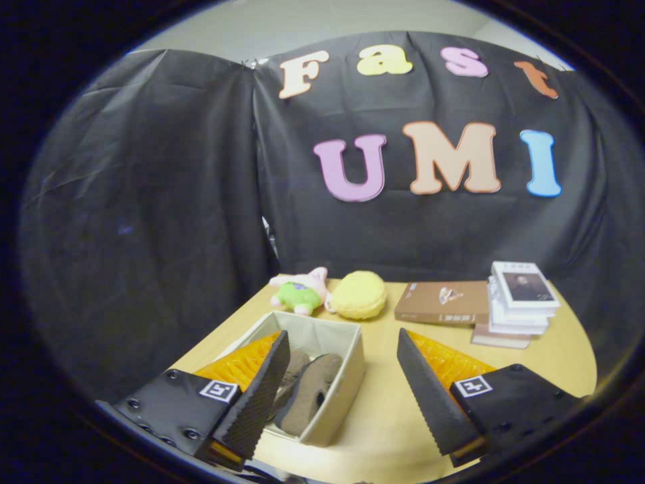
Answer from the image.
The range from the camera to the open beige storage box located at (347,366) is 281 millimetres.
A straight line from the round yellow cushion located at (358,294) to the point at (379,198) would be 473 millimetres long.
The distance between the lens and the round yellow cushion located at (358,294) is 574 millimetres.
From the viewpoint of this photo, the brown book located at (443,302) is 508 millimetres away.
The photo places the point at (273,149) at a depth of 955 millimetres.
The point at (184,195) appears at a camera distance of 639 millimetres.
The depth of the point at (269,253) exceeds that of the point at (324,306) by 422 millimetres.
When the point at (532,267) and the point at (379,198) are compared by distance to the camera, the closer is the point at (532,267).
